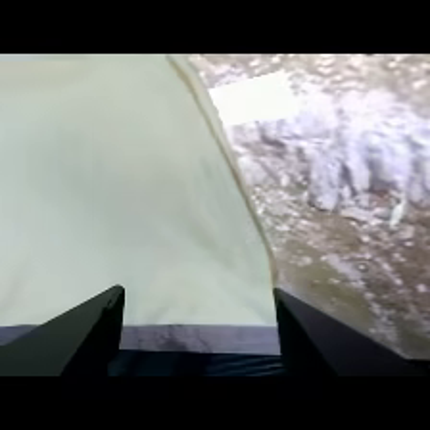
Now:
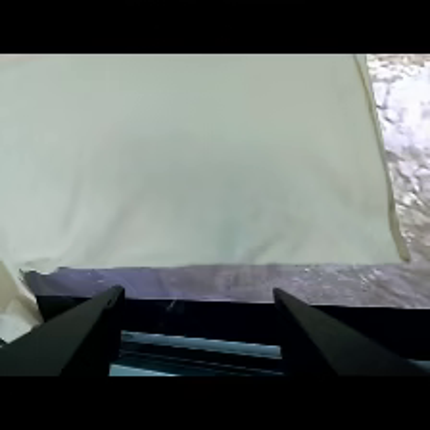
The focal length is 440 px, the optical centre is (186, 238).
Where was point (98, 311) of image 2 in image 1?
on the gripper
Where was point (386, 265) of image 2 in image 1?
hidden
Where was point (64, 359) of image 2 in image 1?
on the gripper
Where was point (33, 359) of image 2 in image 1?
on the gripper
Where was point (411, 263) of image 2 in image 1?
hidden
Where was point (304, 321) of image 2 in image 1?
on the gripper
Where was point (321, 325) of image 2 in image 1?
on the gripper
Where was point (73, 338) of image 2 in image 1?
on the gripper
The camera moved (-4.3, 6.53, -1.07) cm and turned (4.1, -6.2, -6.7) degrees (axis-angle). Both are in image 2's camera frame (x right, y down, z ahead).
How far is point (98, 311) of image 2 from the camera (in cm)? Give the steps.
Match in image 1: it moves with the camera, so can't triangulate
Depth by eye ≈ 16.8 cm
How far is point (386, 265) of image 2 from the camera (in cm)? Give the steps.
Match in image 1: hidden, so can't triangulate
Depth by eye ≈ 29.8 cm
